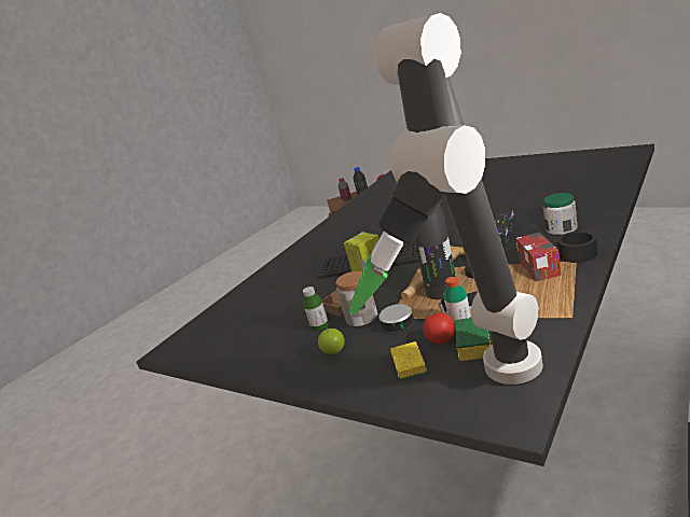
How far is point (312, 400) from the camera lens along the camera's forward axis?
117.4 cm

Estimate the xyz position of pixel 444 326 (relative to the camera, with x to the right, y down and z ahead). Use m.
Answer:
(0.223, 0.153, 1.203)

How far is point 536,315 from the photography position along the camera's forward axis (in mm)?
1034

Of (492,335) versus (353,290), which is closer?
(492,335)

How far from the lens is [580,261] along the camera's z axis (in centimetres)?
140.0

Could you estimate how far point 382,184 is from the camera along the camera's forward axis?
2492 mm

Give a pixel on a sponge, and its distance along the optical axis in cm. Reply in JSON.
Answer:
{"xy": [470, 339], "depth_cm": 115.5}

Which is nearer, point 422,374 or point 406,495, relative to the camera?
point 422,374

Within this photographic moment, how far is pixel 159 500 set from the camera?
230.7cm

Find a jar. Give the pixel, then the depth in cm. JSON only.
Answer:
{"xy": [345, 296], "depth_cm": 136.3}

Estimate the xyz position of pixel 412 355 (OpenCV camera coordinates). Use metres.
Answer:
(0.148, 0.214, 1.179)

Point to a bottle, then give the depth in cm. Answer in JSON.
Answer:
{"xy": [456, 299], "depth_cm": 124.3}

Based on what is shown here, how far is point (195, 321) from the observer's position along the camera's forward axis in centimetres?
168.5

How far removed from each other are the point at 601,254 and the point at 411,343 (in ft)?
1.938

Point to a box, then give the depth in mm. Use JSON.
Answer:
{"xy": [538, 256], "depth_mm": 1345}

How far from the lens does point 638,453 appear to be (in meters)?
1.899

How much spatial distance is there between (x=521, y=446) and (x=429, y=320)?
1.225ft

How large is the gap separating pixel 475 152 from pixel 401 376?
1.944 ft

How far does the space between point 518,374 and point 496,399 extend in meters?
0.064

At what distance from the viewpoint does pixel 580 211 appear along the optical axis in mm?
1681

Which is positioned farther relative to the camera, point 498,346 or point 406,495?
point 406,495
